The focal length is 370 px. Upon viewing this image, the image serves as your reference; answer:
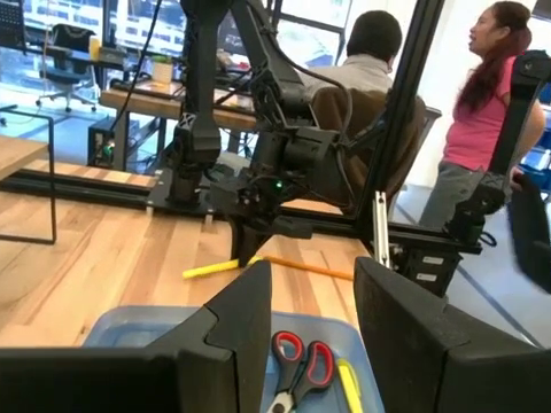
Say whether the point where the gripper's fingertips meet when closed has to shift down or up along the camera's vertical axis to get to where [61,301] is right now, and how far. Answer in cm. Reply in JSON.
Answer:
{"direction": "down", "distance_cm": 8.8}

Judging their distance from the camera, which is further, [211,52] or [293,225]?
[211,52]

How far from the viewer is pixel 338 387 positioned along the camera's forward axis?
383 millimetres

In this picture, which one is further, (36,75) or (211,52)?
(36,75)

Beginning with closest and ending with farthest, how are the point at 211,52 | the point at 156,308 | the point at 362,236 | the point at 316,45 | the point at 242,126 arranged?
the point at 156,308
the point at 211,52
the point at 362,236
the point at 242,126
the point at 316,45

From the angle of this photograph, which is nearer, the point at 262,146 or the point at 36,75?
the point at 262,146

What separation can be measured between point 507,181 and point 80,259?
2.521ft

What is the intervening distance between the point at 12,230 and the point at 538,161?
201.63 inches

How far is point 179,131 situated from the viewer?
637mm

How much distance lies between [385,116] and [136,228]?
48.7 centimetres

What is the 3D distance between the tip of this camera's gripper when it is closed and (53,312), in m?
0.40

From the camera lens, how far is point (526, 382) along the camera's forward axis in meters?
0.04

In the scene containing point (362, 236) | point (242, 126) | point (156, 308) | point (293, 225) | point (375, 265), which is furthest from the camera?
point (242, 126)

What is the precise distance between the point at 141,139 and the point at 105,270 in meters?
2.17

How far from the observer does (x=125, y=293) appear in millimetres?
460

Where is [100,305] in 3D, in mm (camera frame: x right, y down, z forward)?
(-204, 116, 431)

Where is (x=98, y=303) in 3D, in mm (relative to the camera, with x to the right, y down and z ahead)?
(-207, 113, 432)

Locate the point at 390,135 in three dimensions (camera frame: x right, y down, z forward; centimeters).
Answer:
(21.6, -13.2, 69.4)

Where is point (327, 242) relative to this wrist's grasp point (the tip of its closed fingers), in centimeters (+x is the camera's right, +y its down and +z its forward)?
(8.9, 4.9, 60.6)

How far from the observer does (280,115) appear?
495 millimetres

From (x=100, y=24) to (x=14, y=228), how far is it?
352.7 cm

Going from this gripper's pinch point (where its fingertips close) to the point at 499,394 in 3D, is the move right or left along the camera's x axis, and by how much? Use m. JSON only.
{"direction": "right", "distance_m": 0.018}

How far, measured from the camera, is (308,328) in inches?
16.96

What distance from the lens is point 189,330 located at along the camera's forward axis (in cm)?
6.4

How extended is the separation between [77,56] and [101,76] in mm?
256

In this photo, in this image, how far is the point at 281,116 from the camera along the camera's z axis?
1.621 ft

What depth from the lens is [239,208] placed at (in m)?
0.50
